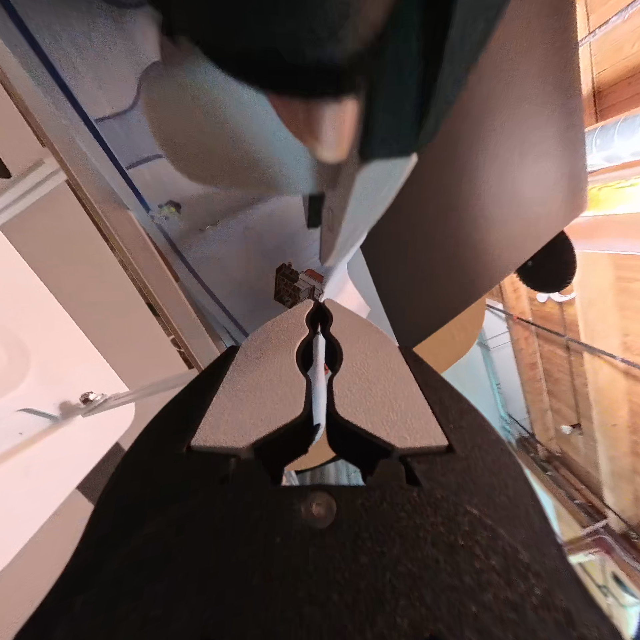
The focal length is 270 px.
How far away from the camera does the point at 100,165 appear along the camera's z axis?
0.367ft

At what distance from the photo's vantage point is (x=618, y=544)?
355.6cm

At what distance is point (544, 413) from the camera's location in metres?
4.595

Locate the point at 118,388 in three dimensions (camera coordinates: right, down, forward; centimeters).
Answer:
(-20.3, 6.9, 27.0)

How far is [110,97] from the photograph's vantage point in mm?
106

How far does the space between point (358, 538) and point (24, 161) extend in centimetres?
43.8

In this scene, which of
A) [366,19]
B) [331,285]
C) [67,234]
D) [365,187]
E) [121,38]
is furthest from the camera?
[67,234]

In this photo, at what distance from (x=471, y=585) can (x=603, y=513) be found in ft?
20.777

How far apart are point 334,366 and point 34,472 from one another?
0.778 feet

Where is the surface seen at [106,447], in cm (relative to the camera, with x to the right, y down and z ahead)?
(-18.9, 11.2, 23.7)

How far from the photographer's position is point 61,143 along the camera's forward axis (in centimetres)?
10.6

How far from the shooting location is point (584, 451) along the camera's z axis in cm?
403.8

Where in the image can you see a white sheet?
[318, 381]

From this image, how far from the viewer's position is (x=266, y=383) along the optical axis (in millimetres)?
81

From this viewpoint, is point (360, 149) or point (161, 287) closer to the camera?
point (360, 149)

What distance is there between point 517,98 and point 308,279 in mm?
253

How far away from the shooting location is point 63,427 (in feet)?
0.700

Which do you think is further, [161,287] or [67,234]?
[67,234]
